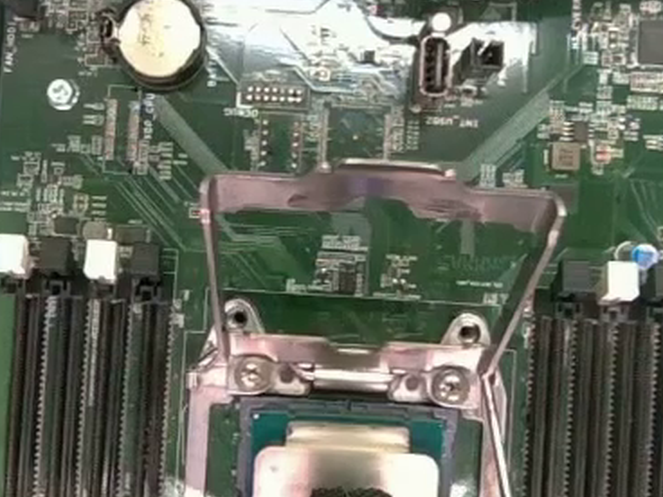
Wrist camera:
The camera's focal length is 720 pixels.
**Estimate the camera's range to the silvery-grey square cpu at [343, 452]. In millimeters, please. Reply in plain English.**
From where the picture was taken, the silvery-grey square cpu at [343, 452] is about 165 mm away.

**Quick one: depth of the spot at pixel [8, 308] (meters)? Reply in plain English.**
From the viewpoint of this photo, the spot at pixel [8, 308] is 0.169 m away.

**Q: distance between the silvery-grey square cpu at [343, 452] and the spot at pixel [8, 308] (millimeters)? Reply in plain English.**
The distance separating the silvery-grey square cpu at [343, 452] and the spot at pixel [8, 308] is roughly 87 mm.

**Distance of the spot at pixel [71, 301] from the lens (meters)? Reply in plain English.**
The spot at pixel [71, 301] is at a depth of 0.167 m.

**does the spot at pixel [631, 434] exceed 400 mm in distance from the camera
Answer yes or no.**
No

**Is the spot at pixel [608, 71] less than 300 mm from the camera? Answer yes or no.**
Yes

